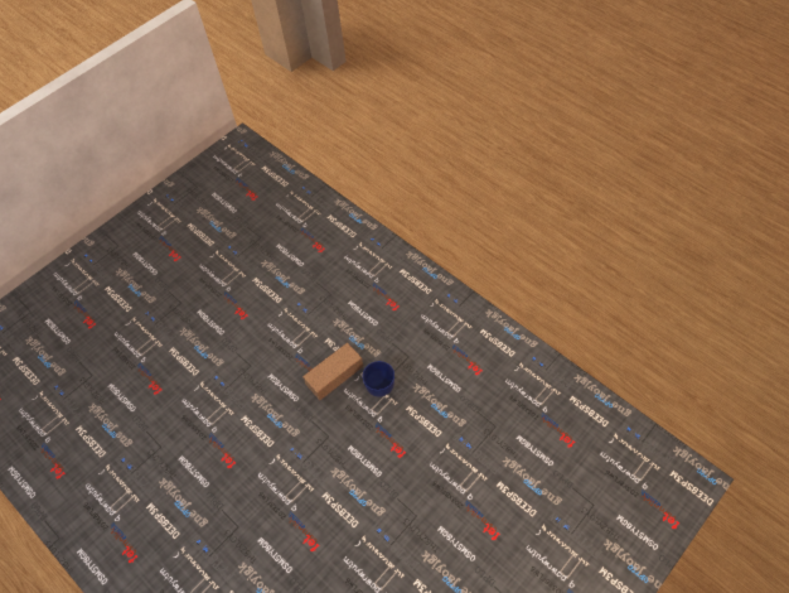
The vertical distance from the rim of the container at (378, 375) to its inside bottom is 0.02 metres.
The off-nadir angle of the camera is 32 deg.
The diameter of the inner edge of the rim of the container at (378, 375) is 0.04 metres.
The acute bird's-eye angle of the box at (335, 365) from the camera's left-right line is 40 deg.
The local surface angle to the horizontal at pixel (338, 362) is 0 deg.
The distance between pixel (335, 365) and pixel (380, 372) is 0.06 metres.
